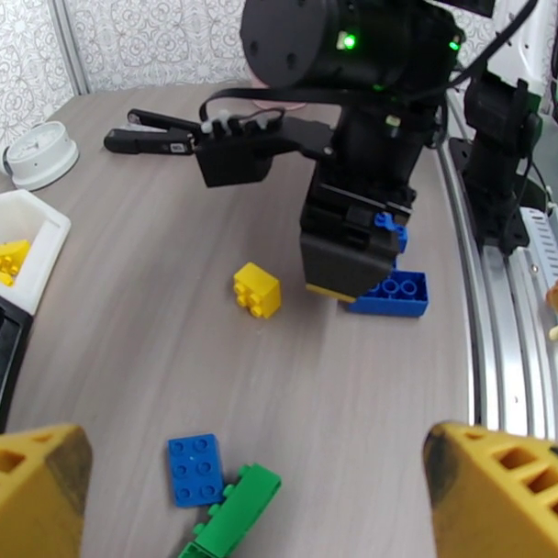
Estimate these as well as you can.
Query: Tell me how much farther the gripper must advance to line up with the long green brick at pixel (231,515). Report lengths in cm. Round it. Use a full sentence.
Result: For the fingertips to be even with the long green brick at pixel (231,515), the arm must advance 4 centimeters.
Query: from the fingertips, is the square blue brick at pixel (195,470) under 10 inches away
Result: yes
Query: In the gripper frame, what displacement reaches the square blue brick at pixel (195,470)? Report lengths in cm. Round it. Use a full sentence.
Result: The TCP reaches the square blue brick at pixel (195,470) after a tool-frame translation of 4 centimeters to the left, 13 centimeters down and 7 centimeters forward.
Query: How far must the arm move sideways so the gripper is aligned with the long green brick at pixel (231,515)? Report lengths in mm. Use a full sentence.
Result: Measured sideways from the fingers, the position of the long green brick at pixel (231,515) is 13 millimeters to the left.
